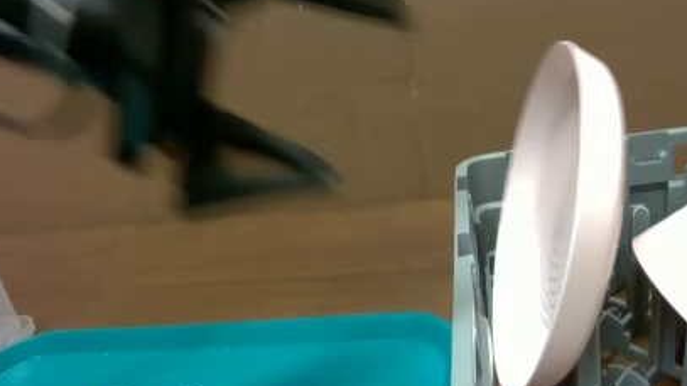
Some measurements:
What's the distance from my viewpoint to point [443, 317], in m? 0.420 m
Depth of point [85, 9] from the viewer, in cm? 21.2 cm
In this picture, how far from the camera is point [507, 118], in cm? 57.4 cm
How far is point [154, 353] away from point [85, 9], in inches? 13.0 in
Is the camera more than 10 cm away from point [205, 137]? Yes
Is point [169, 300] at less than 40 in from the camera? Yes
